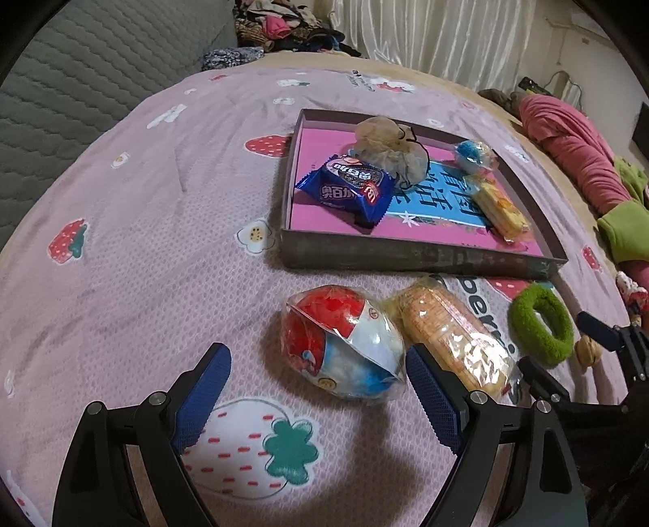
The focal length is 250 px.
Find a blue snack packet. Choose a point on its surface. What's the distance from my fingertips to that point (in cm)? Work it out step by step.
Where the fingertips would meet: at (320, 343), depth ≈ 13.1 cm
Blue snack packet: at (349, 189), depth ≈ 19.1 cm
Ahead = object depth − fingertip depth = 19.1 − 13.1 = 6.0 cm
Right of the fingertips ≈ 2.3 cm
Down from the fingertips ≈ -10.5 cm
Distance = √(ahead² + right² + down²) = √(6.0² + 2.3² + (-10.5)²) = 12.3 cm
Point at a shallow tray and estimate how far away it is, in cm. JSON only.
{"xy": [406, 253], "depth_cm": 17.0}
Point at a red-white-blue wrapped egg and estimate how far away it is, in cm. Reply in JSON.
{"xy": [345, 353], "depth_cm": 9.9}
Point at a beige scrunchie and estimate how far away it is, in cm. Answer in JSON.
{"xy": [390, 146], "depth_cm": 22.9}
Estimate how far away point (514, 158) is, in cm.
35.7
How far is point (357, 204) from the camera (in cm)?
19.2
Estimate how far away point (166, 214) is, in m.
0.19
